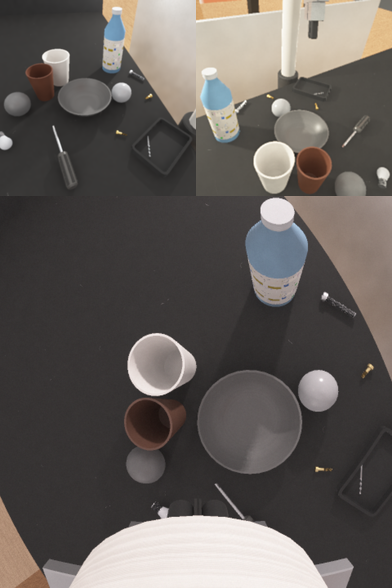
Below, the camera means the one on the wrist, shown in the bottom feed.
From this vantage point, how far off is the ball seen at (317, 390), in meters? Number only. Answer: 0.332
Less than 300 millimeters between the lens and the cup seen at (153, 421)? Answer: no
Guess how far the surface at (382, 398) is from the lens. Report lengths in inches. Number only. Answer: 14.1
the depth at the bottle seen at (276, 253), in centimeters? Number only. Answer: 23.0
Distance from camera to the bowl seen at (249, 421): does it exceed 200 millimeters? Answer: yes
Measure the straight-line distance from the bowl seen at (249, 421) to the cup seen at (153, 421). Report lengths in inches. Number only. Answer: 6.1
